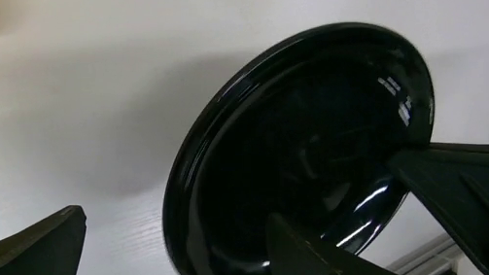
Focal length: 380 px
how far from the glossy black round plate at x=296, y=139 are the gripper tips right now Around 8.1 centimeters to the glossy black round plate.
